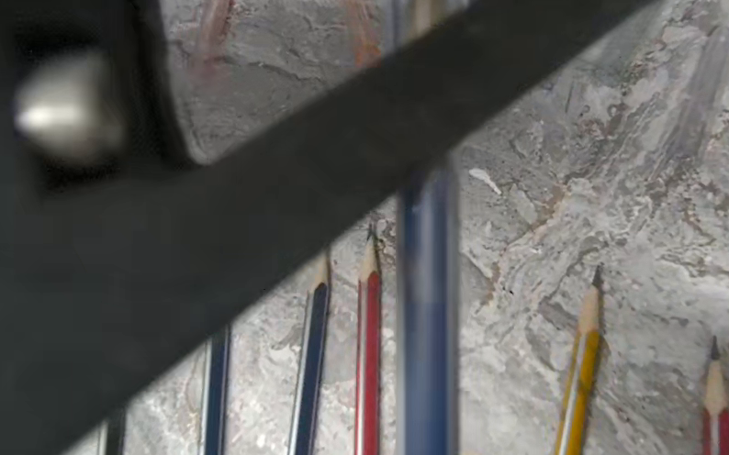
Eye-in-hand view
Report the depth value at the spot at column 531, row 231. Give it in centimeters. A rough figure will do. Depth: 21 centimeters.
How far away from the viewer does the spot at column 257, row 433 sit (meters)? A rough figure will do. It's about 0.23 meters away.
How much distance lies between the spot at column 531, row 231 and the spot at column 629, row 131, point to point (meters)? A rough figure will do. Estimated: 0.05 meters.
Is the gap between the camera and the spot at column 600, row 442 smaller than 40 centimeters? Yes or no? Yes.
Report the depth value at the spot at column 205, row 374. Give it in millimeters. The camera is 237 millimeters from the spot at column 205, row 374.
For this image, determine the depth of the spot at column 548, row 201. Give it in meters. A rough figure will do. Depth: 0.21 meters.
